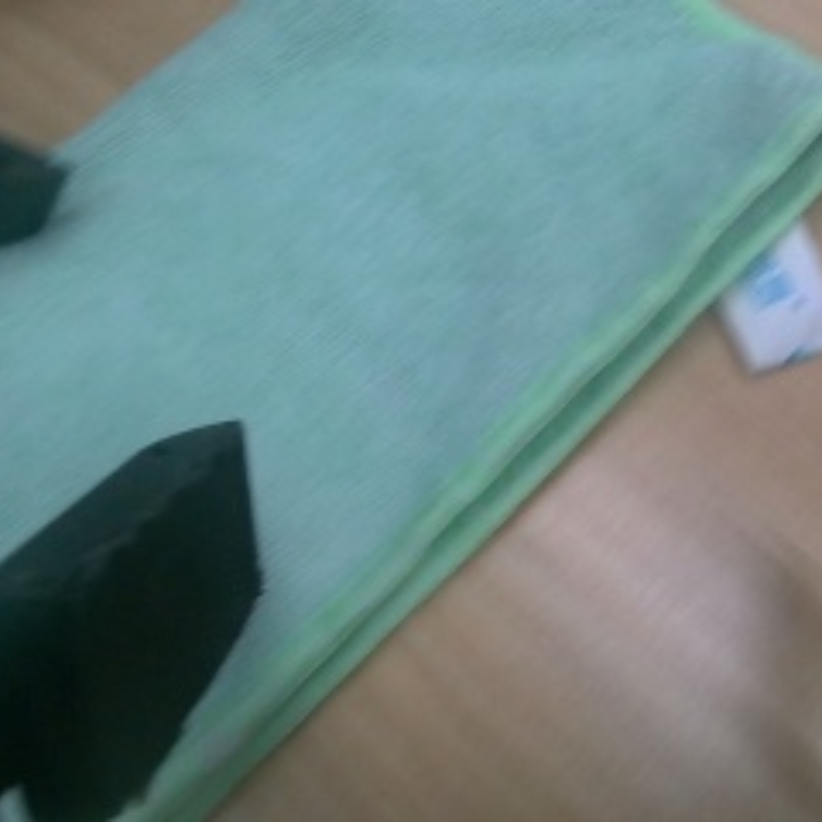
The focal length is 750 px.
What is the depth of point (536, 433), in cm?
12.5
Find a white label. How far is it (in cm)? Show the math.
Position in the image: (789, 306)
Edges: (758, 258), (804, 358)
Span in pixels = sqrt((804 - 758)^2 + (358 - 258)^2) = 110 px
Physical span ≈ 2.1 cm
Distance = focal length * physical span / span in pixels = 750 * 2.1 / 110 = 14.3 cm
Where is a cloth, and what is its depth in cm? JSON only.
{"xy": [217, 292], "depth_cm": 14.1}
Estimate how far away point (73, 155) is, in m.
0.156
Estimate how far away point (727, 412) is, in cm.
13.3
